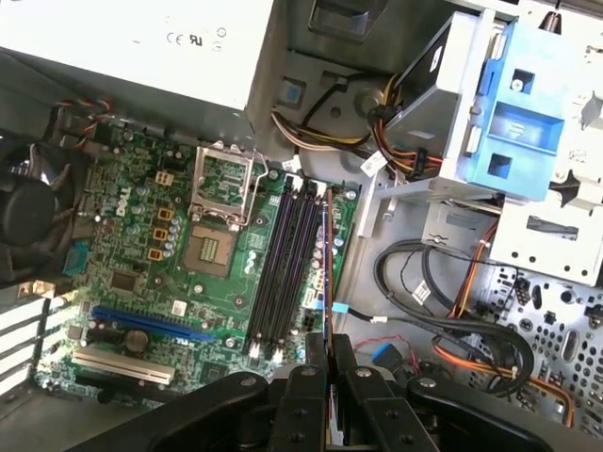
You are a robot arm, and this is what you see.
<question>Tell me how far it is between the blue drive bracket near <522, 121> and the processor socket near <208, 247>. Give it in inches. Leave out the unit.</question>
<answer>9.9</answer>
<question>Tell me how far it is between the point at <548, 406> and the point at <373, 314>. Give it in inches. Leave out the unit.</question>
<answer>5.9</answer>
<question>Tell me how far it is between the point at <107, 48> and the point at <394, 224>. Give it in inches. Leave out the unit.</question>
<answer>10.4</answer>
<question>Tell me how far it is between the point at <99, 427> and the point at <435, 39>. Give it in inches. Leave out the unit.</question>
<answer>15.1</answer>
<question>Of the two, the processor socket near <208, 247> and the point at <548, 406>, which is closest to the camera?</question>
<answer>point at <548, 406></answer>
